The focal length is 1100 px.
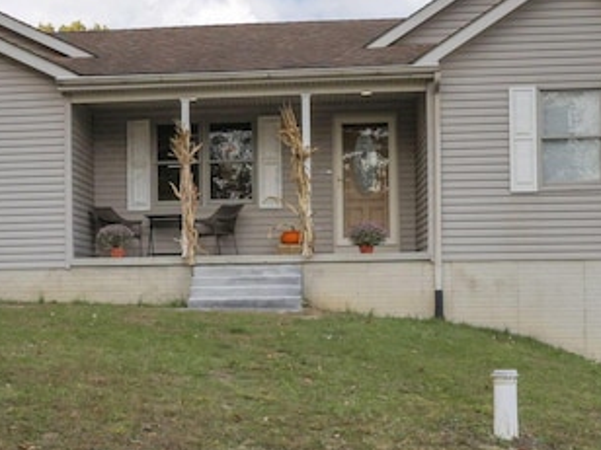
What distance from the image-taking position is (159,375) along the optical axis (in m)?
8.92

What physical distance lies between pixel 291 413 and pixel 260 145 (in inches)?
334

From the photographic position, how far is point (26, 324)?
11.2m

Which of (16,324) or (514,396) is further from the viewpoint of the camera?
(16,324)

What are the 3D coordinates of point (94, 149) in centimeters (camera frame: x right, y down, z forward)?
(-307, -113, 1616)

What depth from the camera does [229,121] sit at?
53.6ft

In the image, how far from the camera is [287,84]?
48.0 feet

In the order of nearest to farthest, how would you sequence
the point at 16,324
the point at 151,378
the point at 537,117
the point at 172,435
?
the point at 172,435
the point at 151,378
the point at 16,324
the point at 537,117

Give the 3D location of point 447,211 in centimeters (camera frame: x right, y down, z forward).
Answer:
(187, -18, 1423)

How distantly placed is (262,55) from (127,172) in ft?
8.74

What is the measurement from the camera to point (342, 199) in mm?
16150

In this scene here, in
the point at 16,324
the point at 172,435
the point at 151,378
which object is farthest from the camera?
the point at 16,324

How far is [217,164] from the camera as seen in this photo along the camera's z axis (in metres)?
16.4

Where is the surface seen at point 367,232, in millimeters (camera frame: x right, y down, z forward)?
(887, 99, 14772)

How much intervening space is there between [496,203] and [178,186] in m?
4.66

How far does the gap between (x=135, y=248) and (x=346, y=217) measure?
3108 millimetres

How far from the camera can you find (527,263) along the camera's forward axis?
1424 cm

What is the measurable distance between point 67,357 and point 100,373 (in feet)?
2.15

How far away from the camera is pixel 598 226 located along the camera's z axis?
14214 millimetres

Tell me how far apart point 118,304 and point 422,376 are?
5364mm

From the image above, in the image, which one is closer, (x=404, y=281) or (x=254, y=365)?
(x=254, y=365)

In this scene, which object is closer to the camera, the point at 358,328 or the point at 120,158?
the point at 358,328

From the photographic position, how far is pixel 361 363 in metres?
10.2
